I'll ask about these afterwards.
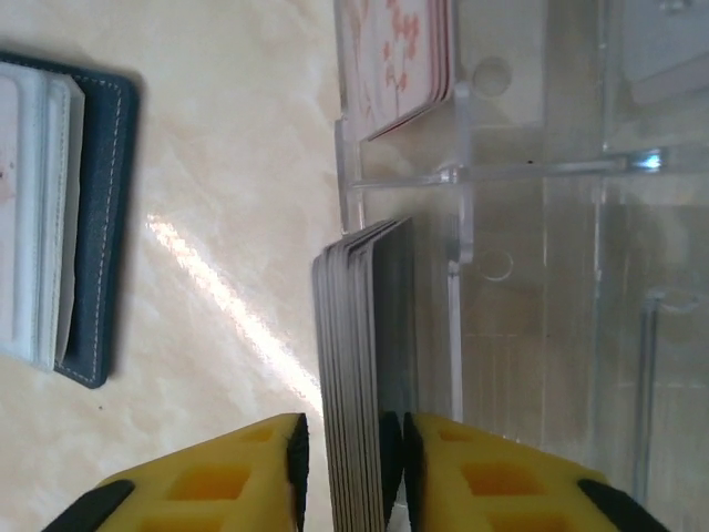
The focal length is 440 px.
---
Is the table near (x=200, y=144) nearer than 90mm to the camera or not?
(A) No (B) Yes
(A) No
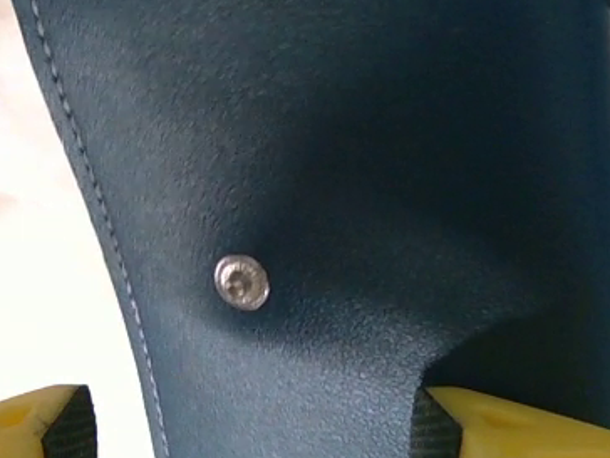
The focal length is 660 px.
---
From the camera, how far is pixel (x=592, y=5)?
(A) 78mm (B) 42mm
(A) 78mm
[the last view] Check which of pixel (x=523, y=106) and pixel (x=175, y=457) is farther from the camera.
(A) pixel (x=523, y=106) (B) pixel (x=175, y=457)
(B) pixel (x=175, y=457)
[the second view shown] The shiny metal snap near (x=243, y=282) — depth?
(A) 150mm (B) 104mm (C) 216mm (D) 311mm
(B) 104mm
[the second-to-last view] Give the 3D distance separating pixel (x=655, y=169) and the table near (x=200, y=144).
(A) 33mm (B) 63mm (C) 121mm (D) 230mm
(C) 121mm
